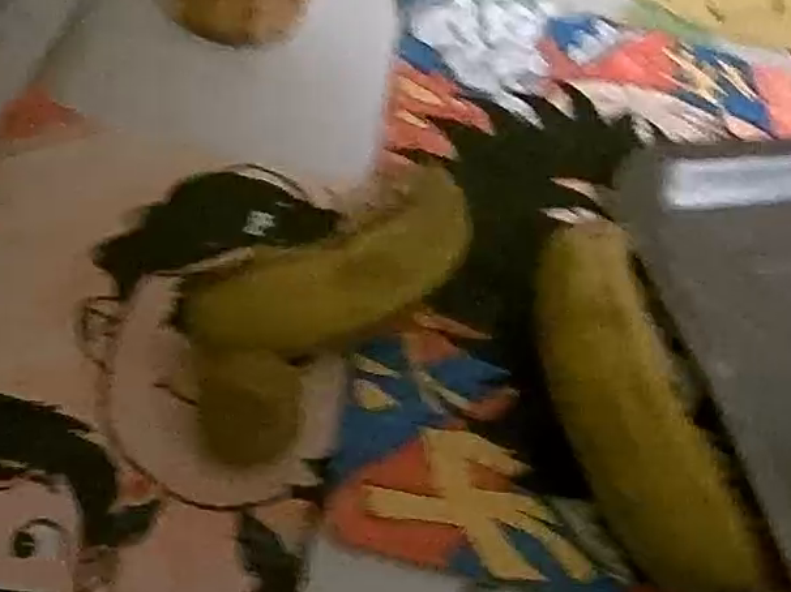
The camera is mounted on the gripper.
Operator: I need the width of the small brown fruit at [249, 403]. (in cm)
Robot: 2.7 cm.
